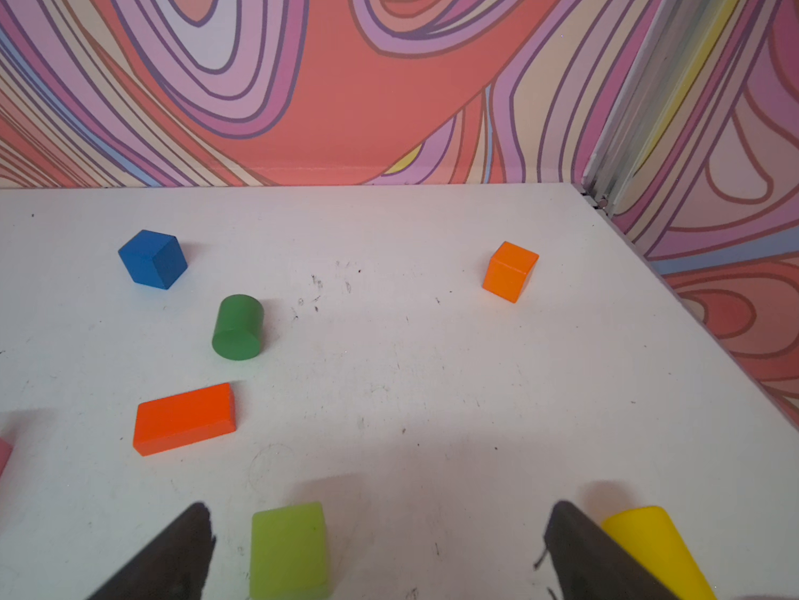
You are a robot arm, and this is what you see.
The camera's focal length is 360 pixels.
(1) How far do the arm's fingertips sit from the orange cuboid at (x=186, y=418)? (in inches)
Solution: 6.1
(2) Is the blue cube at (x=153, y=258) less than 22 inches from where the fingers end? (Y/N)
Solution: Y
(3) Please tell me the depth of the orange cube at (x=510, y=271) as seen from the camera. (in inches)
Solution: 11.1
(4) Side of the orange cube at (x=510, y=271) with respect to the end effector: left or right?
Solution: right
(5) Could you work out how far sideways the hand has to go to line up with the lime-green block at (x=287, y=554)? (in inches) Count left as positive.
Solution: +1.5
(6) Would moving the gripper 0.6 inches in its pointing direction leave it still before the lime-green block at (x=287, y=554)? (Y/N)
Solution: Y
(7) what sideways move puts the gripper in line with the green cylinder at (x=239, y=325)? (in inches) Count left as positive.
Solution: +3.6
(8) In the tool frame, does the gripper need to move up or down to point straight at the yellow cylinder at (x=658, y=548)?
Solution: down
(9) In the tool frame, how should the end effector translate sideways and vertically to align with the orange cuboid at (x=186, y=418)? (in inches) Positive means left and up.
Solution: (+4.3, -2.0)
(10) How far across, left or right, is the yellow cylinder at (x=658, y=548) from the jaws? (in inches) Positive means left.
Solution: -4.8
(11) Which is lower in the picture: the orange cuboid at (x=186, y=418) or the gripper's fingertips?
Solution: the gripper's fingertips
